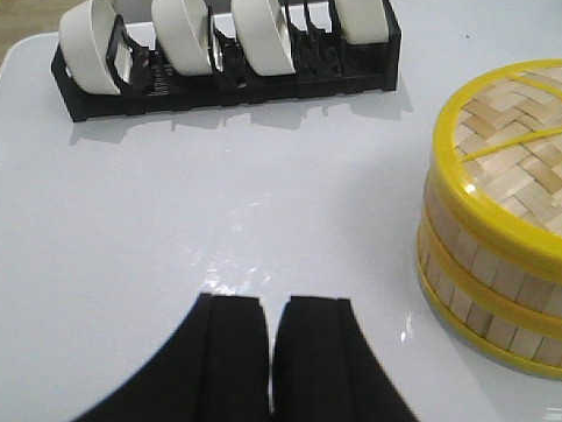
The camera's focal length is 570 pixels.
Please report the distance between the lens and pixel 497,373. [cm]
Roughly 45.3 cm from the viewpoint.
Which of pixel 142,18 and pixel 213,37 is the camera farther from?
Pixel 142,18, it's more distant.
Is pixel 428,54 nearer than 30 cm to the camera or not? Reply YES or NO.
NO.
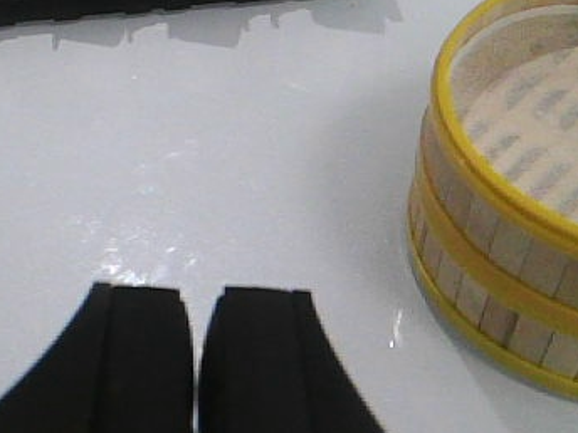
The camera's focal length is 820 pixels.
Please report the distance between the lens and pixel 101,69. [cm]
Roughly 64.2 cm from the viewpoint.
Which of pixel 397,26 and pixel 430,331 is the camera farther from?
Pixel 397,26, it's more distant.
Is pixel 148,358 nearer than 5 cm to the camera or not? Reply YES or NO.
NO.
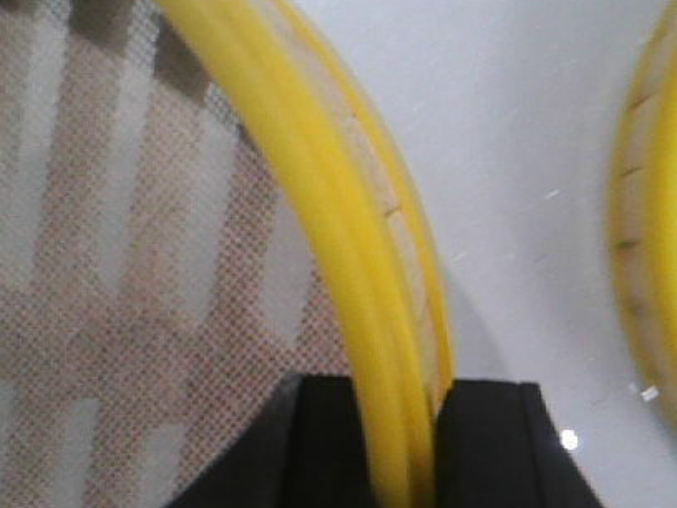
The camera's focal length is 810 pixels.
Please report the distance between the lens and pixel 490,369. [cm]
Roughly 24.1 cm from the viewpoint.
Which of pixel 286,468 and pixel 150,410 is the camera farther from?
Pixel 150,410, it's more distant.
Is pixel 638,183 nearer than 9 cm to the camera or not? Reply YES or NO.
NO.
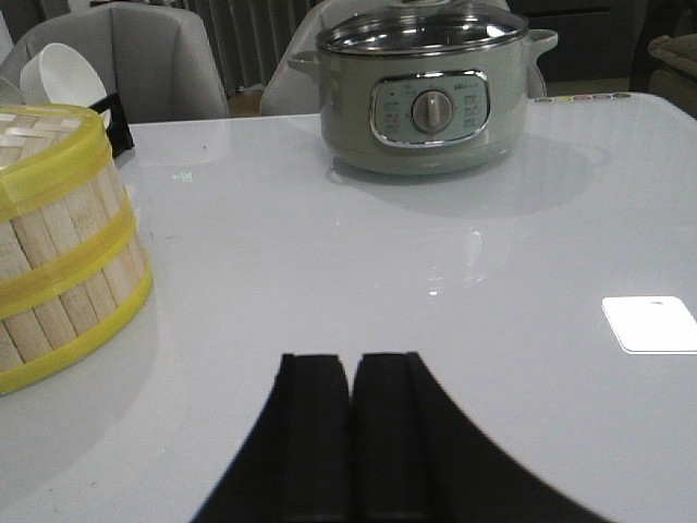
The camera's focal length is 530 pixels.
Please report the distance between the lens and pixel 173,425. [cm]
Roughly 32.7 cm from the viewpoint.
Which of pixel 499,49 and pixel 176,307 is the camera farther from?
Pixel 499,49, it's more distant.
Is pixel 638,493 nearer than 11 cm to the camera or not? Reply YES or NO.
NO.
